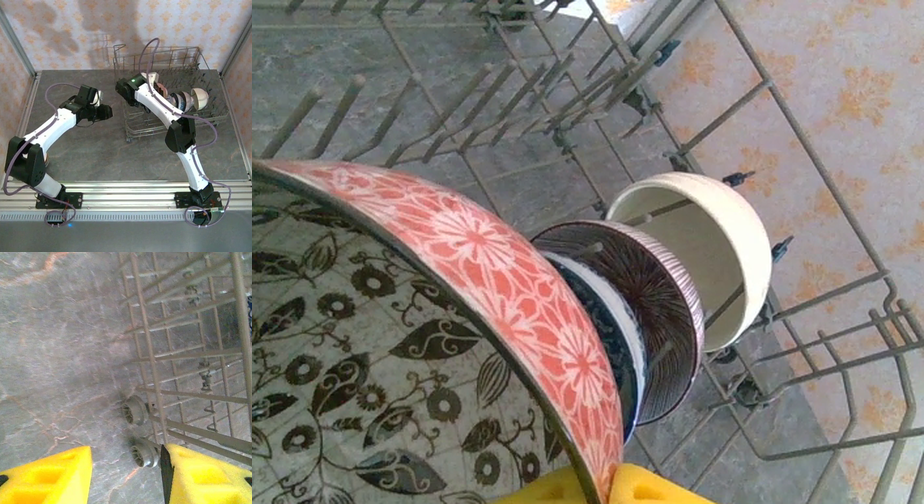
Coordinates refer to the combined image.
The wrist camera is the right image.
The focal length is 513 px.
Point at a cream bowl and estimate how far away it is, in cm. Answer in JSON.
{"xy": [714, 241], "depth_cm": 29.3}
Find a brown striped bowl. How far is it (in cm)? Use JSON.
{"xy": [647, 300], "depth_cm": 23.8}
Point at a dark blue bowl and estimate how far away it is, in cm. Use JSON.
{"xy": [626, 348], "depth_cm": 21.1}
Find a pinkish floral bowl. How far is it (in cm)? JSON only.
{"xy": [485, 294], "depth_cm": 7.4}
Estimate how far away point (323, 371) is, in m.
0.144
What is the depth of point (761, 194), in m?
0.561
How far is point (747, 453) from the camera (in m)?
0.423
